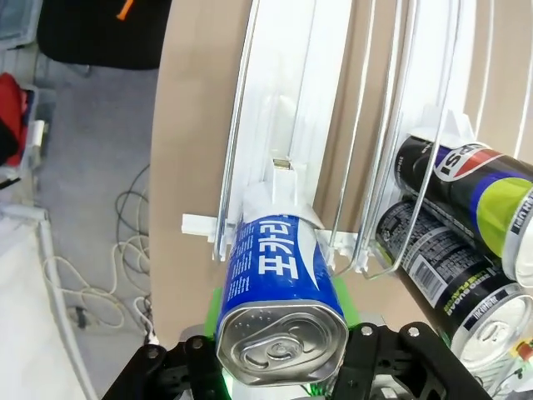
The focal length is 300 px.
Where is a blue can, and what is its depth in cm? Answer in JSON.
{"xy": [281, 329], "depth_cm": 10.7}
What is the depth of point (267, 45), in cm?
18.9
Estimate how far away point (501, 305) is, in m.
0.113
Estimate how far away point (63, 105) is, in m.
0.992
